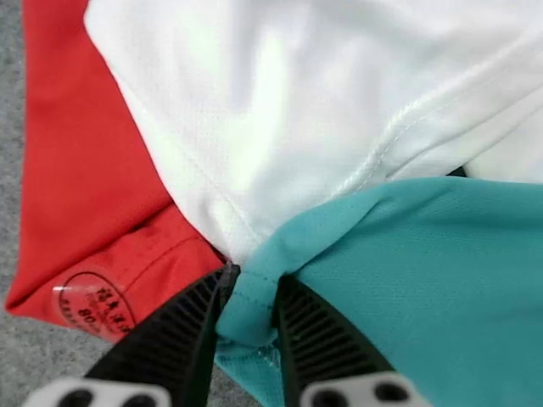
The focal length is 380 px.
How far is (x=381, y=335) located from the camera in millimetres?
133

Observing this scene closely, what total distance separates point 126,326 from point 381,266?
0.085m

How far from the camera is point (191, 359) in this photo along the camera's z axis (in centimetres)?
8.7

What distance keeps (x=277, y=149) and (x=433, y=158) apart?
0.190 ft

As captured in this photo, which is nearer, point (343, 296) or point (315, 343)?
point (315, 343)

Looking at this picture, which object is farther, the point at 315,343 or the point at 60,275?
the point at 60,275

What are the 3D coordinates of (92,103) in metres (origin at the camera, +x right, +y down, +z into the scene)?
(-0.057, -0.032, 0.130)

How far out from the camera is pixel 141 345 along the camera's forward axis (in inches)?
3.51

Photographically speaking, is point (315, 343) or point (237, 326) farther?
point (237, 326)

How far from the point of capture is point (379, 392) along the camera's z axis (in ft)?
0.247

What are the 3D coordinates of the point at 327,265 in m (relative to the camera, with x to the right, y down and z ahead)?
(0.022, 0.022, 0.130)

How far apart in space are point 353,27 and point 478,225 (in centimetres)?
7.8

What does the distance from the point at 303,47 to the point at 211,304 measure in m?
0.084

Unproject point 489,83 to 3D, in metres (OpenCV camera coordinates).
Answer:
(0.077, -0.040, 0.132)

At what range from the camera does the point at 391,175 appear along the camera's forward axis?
0.139 meters

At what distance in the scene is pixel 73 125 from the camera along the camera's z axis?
13.0cm

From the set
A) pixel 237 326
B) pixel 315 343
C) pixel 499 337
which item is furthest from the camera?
pixel 499 337

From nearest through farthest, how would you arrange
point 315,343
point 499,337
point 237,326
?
point 315,343, point 237,326, point 499,337

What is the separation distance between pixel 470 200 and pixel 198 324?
9.3 cm

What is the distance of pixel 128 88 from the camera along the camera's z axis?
0.124 meters

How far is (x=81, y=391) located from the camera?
0.238 feet

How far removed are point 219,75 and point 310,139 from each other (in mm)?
36

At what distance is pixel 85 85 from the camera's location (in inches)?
5.11
